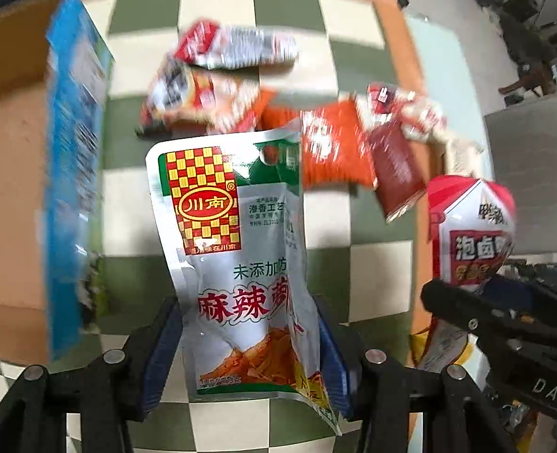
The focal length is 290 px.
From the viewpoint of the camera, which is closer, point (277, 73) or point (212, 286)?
point (212, 286)

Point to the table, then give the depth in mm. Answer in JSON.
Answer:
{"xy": [357, 226], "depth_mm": 304}

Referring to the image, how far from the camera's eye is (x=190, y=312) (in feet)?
0.36

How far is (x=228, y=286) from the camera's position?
11.0cm

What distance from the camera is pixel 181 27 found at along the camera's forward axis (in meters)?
0.27

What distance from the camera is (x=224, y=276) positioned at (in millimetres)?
109

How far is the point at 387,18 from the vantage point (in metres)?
0.32

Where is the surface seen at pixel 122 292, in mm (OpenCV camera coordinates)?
(-156, 67, 252)

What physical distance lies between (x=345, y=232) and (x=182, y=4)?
33.9 cm

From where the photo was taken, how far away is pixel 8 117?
0.659 ft

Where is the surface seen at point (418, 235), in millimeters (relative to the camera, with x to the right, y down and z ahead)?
(171, 11, 321)

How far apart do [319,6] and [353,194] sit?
0.845 feet

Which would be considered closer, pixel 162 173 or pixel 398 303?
pixel 162 173

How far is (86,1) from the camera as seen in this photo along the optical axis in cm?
23.5

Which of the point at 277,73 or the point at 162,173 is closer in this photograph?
the point at 162,173

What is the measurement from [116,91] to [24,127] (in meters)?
0.12

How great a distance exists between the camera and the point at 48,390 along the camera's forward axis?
2.13 inches

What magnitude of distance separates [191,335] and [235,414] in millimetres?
236
